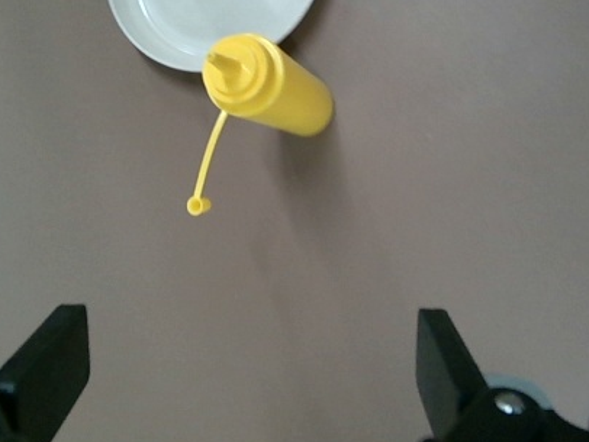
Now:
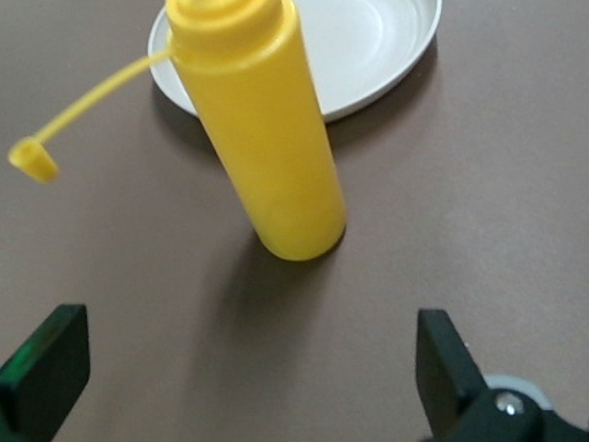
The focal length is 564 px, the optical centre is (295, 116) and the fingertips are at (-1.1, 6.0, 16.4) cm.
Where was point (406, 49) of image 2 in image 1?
out of view
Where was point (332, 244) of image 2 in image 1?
[330, 115]
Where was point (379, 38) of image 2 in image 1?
out of view
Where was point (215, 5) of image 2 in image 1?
[247, 83]
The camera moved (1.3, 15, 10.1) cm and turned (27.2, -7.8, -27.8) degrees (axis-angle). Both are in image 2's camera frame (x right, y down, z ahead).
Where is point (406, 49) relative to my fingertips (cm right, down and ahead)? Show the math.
Same point in image 1: out of view, so can't triangulate
Depth ~ 34.8 cm
Right of the camera = (x - centre x) * depth / focal length = (406 - 295) * 34.8 / 564 = 6.8 cm
Down from the camera = (y - centre y) * depth / focal length = (49 - 116) * 34.8 / 564 = -4.1 cm
Offset = (right, down, depth) - fingertips = (6.8, -4.1, 34.8) - (-1.1, 6.0, 16.4) = (7.9, -10.1, 18.4) cm
Between the fingers? no
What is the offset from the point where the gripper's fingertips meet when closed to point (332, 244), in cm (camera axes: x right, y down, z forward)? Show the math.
Same point in image 1: (330, 115)
Lens distortion: small
Corrected for the turn = (330, 115) rotated by (-27.2, 7.8, 27.8) degrees = (341, 437)
Parallax in y = 437 - 244 = 193 px
Pixels from centre = 437 - 116 = 321 px
Depth = (focal length * move down - pixels from centre * move ahead) / parallax = (564 * 15 - 321 * 10.1) / 193 = (8460 - 3242.1) / 193 = 5217.9 / 193 = 27.0 cm
Right of the camera = (x - centre x) * depth / focal length = (332 - 295) * 27.0 / 564 = 1.8 cm
Down from the camera = (y - centre y) * depth / focal length = (244 - 116) * 27.0 / 564 = 6.1 cm
Offset = (right, down, depth) - fingertips = (1.8, 6.1, 27.0) - (-1.1, 6.0, 16.4) = (2.9, 0.1, 10.6) cm
Between the fingers? no
